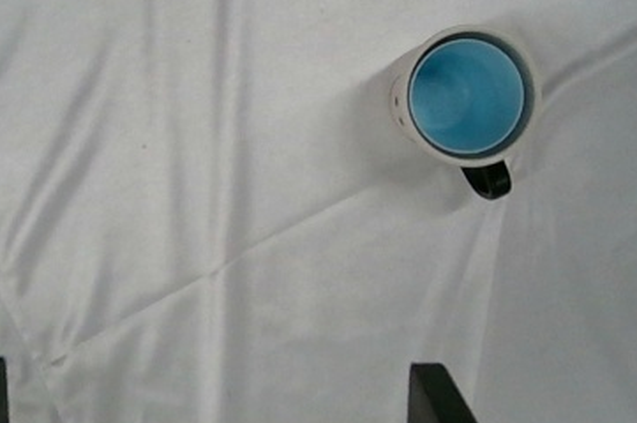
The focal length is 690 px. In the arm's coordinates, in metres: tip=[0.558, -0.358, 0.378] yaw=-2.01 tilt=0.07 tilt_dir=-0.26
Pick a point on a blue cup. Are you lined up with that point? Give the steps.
Blue cup: pixel (464, 94)
Going straight down, the gripper lands at: (247, 207)
Gap right in the image ≈ 0.169 m
Gap up in the image ≈ 0.086 m
Image right, in the arm's axes = (cos(yaw), sin(yaw)) = (cos(-2.01), sin(-2.01)) = (-0.425, -0.905)
Image up, in the arm's axes = (-sin(yaw), cos(yaw)) = (0.905, -0.425)
Move = gap right × image right + gap up × image up = 0.169 × (-0.425, -0.905) + 0.086 × (0.905, -0.425) = (0.006, -0.189) m
Target = tip + move = (0.558, -0.358) + (0.006, -0.189) = (0.564, -0.547) m
Length of the move = √(0.006² + (-0.189)²) = 0.189 m
Lined up (within 0.02 m)? 0.189 ≥ 0.02, so no
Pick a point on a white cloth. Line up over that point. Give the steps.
White cloth: pixel (112, 83)
Going straight down, the gripper lands at: (247, 207)
Gap right in the image ≈ -0.106 m
Gap up in the image ≈ 0.101 m
Image right, in the arm's axes = (cos(yaw), sin(yaw)) = (cos(-2.01), sin(-2.01)) = (-0.425, -0.905)
Image up, in the arm's axes = (-sin(yaw), cos(yaw)) = (0.905, -0.425)
Move = gap right × image right + gap up × image up = -0.106 × (-0.425, -0.905) + 0.101 × (0.905, -0.425) = (0.136, 0.053) m
Target = tip + move = (0.558, -0.358) + (0.136, 0.053) = (0.694, -0.305) m
Length of the move = √(0.136² + 0.053²) = 0.146 m
Lined up already (within 0.02 m)? 0.146 ≥ 0.02, so no
